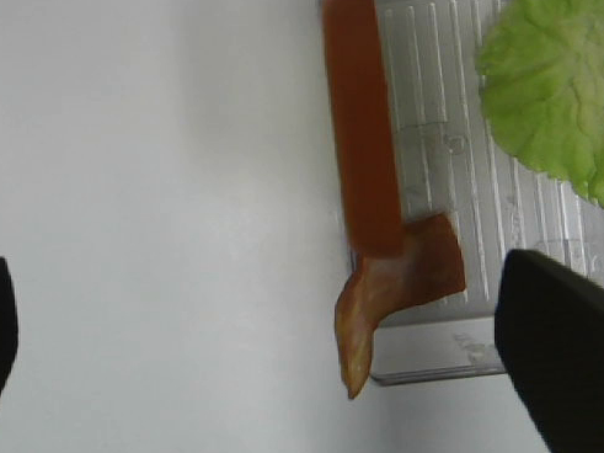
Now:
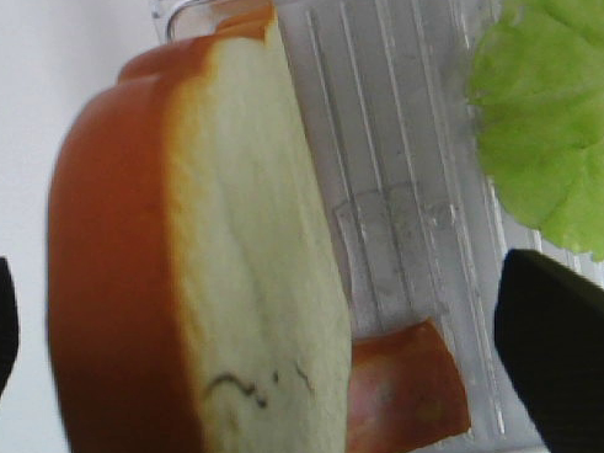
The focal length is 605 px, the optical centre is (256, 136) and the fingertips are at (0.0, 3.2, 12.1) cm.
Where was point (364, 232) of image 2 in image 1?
[405, 152]
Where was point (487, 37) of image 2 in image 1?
[491, 33]
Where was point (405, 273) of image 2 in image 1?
[429, 182]
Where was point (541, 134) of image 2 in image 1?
[520, 93]
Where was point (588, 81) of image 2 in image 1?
[547, 59]
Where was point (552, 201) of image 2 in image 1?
[525, 137]
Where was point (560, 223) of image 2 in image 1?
[529, 152]
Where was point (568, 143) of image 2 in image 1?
[535, 97]
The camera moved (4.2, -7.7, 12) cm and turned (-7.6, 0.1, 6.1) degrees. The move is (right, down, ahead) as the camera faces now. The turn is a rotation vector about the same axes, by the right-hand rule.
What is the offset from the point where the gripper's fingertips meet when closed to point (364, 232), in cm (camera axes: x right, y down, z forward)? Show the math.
Match in image 1: (405, 152)
Lens distortion: small
Corrected for the turn = (405, 152) rotated by (7.6, -0.1, -6.1) degrees = (401, 56)
Disparity in y = 56 − 232 = -176 px
Pixels from centre = 56 − 136 = -80 px
Depth = (focal length × move down − pixels from centre × move ahead) ÷ disparity = (605 × (-7.7) − (-80) × 12) ÷ (-176) = (-4658.5 − (-960)) ÷ (-176) = -3698.5 ÷ (-176) = 21.0 cm
Right of the camera = (x − centre x) × depth ÷ focal length = (364 − 256) × 21.0 ÷ 605 = 3.7 cm
Down from the camera = (y − centre y) × depth ÷ focal length = (232 − 136) × 21.0 ÷ 605 = 3.3 cm
Offset = (right, down, depth) − fingertips = (3.7, 3.3, 21.0) − (0.0, 3.2, 12.1) = (3.7, 0.1, 8.9) cm
Between the fingers? no
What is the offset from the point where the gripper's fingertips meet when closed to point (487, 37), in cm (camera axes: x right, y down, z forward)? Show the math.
Match in image 1: (491, 33)
Lens distortion: small
Corrected for the turn = (491, 33) rotated by (7.6, -0.1, -6.1) degrees = (481, -77)
Disparity in y = -77 − 37 = -114 px
Pixels from centre = -77 − 136 = -213 px
Depth = (focal length × move down − pixels from centre × move ahead) ÷ disparity = (605 × (-7.7) − (-213) × 12) ÷ (-114) = (-4658.5 − (-2556)) ÷ (-114) = -2102.5 ÷ (-114) = 18.4 cm
Right of the camera = (x − centre x) × depth ÷ focal length = (487 − 256) × 18.4 ÷ 605 = 7.0 cm
Down from the camera = (y − centre y) × depth ÷ focal length = (37 − 136) × 18.4 ÷ 605 = -3.0 cm
Offset = (right, down, depth) − fingertips = (7.0, -3.0, 18.4) − (0.0, 3.2, 12.1) = (7.0, -6.2, 6.3) cm
Between the fingers? no
